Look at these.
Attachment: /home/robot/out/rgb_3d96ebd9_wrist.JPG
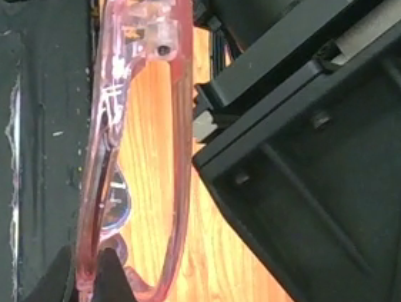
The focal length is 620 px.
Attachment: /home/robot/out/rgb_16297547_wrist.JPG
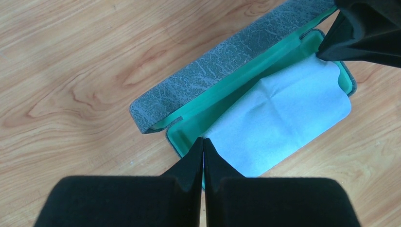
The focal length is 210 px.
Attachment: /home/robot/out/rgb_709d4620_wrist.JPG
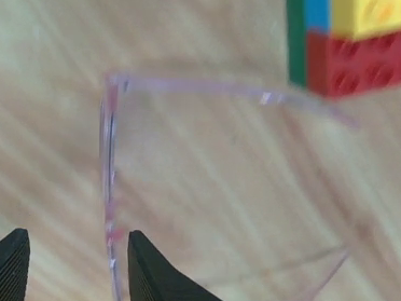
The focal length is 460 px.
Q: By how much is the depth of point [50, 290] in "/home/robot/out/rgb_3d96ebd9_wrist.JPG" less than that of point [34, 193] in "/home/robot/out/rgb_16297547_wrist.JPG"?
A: 6.8 centimeters.
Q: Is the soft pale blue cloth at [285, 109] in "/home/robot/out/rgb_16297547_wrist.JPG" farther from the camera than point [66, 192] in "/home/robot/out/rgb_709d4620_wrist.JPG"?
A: No.
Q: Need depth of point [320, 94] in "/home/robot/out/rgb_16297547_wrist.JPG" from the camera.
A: 17.1 centimeters.
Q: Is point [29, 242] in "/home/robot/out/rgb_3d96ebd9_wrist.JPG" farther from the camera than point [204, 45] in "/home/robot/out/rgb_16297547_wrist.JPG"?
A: Yes.
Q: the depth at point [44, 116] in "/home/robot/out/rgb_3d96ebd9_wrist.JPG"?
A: 50.5 centimeters.
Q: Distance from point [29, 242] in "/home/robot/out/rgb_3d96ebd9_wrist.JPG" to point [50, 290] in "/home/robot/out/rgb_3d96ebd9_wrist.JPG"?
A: 37.0 centimeters.
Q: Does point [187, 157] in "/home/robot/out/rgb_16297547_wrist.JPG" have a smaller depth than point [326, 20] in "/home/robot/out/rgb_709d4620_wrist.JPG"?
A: Yes.
